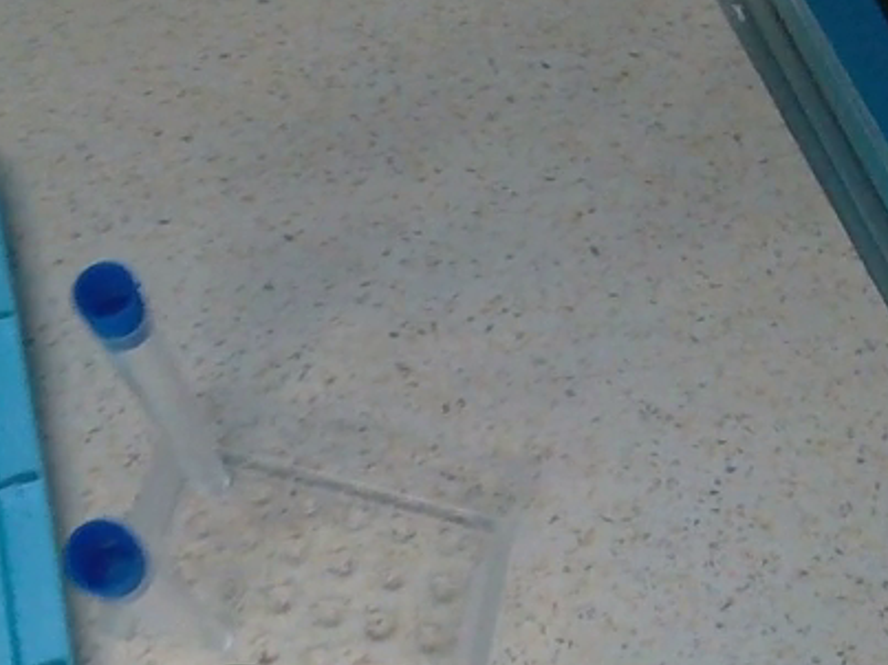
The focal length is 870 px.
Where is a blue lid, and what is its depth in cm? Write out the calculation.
Pixel: (109, 298)
Edges: (88, 270), (140, 340)
Size in pixels = sqrt((140 - 88)^2 + (340 - 270)^2) = 87 px
True size: about 2.0 cm
Depth = focal length * true size / size in pixels = 870 * 2.0 / 87 = 20.0 cm
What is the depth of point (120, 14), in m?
0.44
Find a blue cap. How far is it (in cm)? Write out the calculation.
Pixel: (104, 560)
Edges: (65, 559), (146, 559)
Size in pixels = 146 - 65 = 81 px
True size: about 1.6 cm
Depth = focal length * true size / size in pixels = 870 * 1.6 / 81 = 17.2 cm
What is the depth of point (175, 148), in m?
0.41
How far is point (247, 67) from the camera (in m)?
0.42
